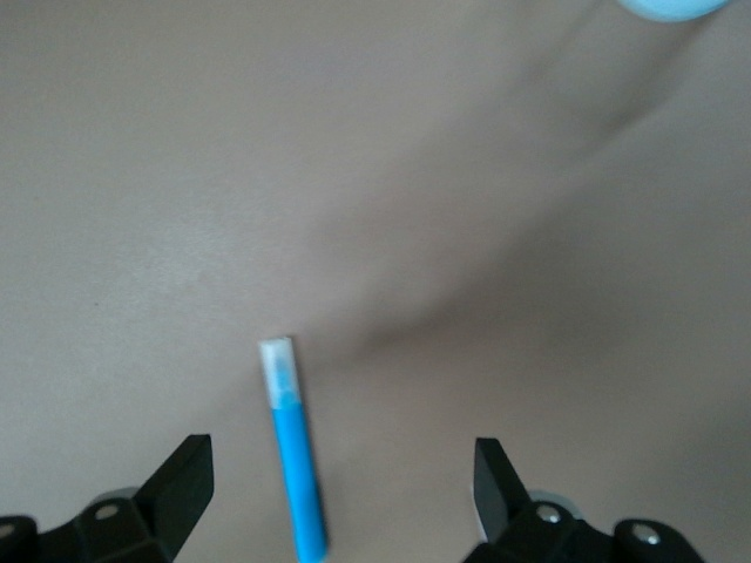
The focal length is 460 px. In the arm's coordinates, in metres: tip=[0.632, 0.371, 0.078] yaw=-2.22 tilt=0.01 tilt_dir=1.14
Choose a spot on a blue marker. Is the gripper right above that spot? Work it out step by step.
Blue marker: at (277, 357)
Where the gripper would land: (358, 375)
Error right in the image ≈ -0.042 m
Error up in the image ≈ 0.013 m
Image right, in the arm's axes = (cos(yaw), sin(yaw)) = (cos(-2.22), sin(-2.22)) = (-0.605, -0.797)
Image up, in the arm's axes = (-sin(yaw), cos(yaw)) = (0.797, -0.605)
Move = error right × image right + error up × image up = -0.042 × (-0.605, -0.797) + 0.013 × (0.797, -0.605) = (0.036, 0.026) m
Target = tip + move = (0.632, 0.371) + (0.036, 0.026) = (0.668, 0.397) m
Distance to move = √(0.036² + 0.026²) = 0.044 m
Lined up (within 0.02 m)? 0.044 ≥ 0.02, so no
